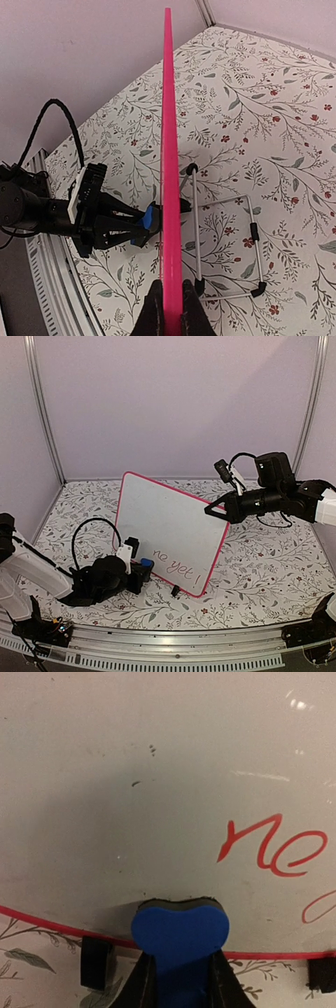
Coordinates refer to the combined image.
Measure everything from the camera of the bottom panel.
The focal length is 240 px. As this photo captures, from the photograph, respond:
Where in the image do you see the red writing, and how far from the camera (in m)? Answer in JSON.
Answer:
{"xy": [263, 855], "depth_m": 0.089}

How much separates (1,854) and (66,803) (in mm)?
48

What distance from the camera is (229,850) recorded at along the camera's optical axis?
88 mm

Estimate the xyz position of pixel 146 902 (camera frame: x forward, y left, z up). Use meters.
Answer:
(0.099, 0.009, -0.027)

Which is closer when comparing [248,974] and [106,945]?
[106,945]

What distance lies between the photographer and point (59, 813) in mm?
83

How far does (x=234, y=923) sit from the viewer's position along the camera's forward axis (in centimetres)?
10.8

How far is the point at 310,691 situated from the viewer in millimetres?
59

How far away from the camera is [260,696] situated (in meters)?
0.062

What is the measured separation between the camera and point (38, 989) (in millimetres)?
107

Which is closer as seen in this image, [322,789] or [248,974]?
[322,789]

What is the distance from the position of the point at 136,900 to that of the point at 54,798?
55mm

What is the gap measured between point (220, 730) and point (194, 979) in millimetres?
92

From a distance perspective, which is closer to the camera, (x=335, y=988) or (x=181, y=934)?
(x=181, y=934)

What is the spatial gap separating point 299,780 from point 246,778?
0.80 inches

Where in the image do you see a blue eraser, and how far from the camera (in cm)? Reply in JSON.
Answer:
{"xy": [180, 929], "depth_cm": 8.4}

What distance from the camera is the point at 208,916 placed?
8.4cm

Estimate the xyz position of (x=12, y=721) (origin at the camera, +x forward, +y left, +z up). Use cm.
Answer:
(6.6, 5.7, 4.2)

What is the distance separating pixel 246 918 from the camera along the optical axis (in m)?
0.106
